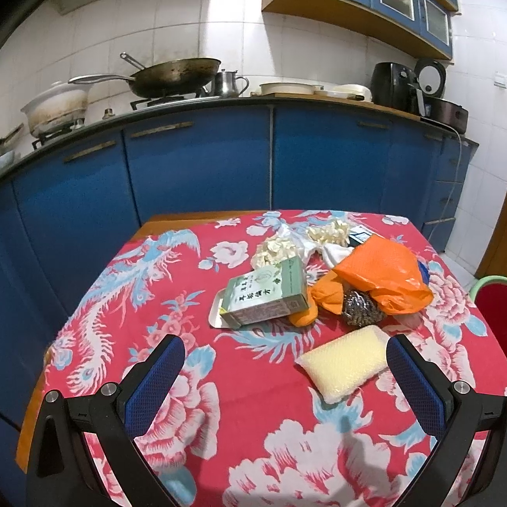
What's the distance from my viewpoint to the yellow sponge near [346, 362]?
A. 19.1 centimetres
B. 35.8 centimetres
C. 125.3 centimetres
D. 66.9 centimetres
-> A
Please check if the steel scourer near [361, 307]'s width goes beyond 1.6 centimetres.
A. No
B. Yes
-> B
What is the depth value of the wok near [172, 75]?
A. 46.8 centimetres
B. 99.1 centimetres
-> A
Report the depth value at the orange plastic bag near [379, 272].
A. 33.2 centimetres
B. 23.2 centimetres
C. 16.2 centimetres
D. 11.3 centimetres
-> B
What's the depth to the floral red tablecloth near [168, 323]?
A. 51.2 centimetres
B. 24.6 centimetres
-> B
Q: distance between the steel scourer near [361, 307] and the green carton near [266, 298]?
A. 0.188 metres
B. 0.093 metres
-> B
